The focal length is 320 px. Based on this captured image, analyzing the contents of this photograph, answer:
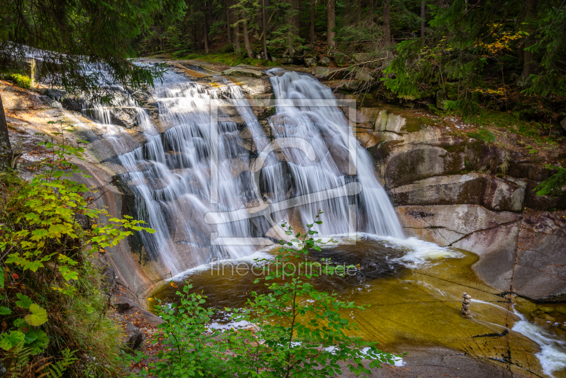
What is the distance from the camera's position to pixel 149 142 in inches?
385

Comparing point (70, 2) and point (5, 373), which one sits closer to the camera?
point (5, 373)

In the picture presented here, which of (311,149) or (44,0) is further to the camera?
(311,149)

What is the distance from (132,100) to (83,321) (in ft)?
30.9

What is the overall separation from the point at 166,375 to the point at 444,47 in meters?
7.12

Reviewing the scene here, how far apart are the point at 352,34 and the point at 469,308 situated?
13.3 meters

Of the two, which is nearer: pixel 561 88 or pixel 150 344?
pixel 150 344

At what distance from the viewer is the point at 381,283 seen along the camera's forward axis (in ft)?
24.1

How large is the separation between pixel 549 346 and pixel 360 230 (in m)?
5.87

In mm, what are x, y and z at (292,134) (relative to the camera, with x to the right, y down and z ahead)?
(343, -2022, 12070)

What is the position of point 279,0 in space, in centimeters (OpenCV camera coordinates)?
(-26, -1289, 2222)

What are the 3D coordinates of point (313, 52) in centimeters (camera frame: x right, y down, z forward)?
(170, -764, 1822)

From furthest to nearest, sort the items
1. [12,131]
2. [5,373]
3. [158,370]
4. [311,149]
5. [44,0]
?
[311,149] > [12,131] > [44,0] > [158,370] > [5,373]

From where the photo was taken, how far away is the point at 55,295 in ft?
9.89

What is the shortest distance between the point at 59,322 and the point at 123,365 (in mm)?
871

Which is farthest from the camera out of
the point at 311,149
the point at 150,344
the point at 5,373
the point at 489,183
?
the point at 311,149

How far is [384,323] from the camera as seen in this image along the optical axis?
5812 mm

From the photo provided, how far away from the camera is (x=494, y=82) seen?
13.2 m

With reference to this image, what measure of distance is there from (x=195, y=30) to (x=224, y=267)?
88.0 feet

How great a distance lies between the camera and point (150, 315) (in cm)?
511

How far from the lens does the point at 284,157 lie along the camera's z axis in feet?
36.8

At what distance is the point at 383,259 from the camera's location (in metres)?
8.74

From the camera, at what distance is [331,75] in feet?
50.7
